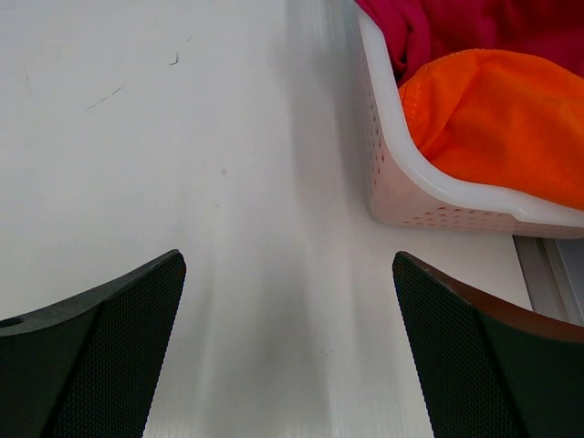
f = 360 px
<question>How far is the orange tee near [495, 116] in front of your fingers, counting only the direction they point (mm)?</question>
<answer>67 millimeters</answer>
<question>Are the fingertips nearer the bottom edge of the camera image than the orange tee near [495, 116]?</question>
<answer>yes</answer>
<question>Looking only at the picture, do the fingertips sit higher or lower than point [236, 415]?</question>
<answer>higher</answer>
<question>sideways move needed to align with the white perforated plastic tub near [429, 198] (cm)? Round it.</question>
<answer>7 centimeters to the right</answer>
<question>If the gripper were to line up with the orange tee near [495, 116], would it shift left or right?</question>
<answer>right</answer>
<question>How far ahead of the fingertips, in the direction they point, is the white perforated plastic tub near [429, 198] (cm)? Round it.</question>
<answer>3 centimeters</answer>
